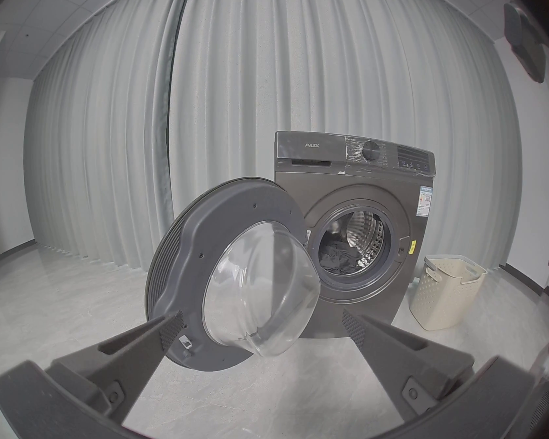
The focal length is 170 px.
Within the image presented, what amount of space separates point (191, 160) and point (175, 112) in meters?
0.31

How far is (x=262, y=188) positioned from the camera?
313 mm

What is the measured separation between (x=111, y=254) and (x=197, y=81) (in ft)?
5.12

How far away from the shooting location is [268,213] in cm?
33.6

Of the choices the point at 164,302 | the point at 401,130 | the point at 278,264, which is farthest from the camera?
the point at 401,130

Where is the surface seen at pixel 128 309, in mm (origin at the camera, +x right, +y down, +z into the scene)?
(-846, 529, 702)

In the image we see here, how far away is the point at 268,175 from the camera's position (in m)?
0.96

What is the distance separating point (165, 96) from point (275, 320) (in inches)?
51.32

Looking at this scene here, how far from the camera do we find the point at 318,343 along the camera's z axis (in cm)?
65.9

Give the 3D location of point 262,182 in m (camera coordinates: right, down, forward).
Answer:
(-0.022, -0.070, 0.323)

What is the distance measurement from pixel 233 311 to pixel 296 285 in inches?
5.46

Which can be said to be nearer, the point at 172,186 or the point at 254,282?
the point at 254,282

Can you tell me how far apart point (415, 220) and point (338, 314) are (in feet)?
1.57

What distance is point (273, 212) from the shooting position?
351mm

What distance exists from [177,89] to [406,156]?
1178 mm

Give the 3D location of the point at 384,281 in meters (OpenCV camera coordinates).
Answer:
(0.447, 0.241, 0.598)

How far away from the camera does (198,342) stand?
0.24 metres

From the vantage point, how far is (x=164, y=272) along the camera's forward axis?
0.20 meters

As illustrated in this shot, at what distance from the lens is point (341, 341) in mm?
662

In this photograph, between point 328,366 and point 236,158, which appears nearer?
point 328,366

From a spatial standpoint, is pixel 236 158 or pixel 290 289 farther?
pixel 236 158

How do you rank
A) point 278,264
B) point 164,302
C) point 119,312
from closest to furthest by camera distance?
point 164,302, point 278,264, point 119,312

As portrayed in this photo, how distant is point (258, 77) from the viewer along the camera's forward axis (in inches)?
32.93
